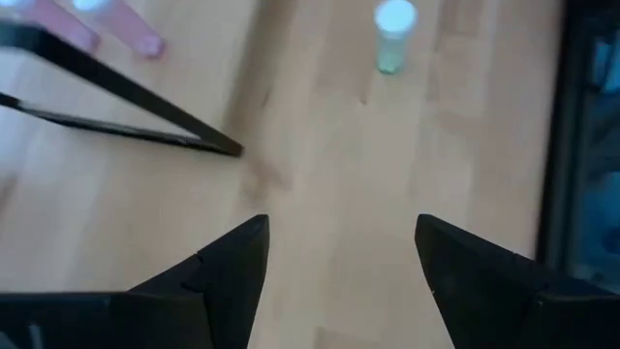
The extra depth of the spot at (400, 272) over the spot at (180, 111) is 0.053 m.
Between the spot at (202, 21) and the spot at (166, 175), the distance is 0.139 m.
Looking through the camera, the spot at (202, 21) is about 0.261 m away.
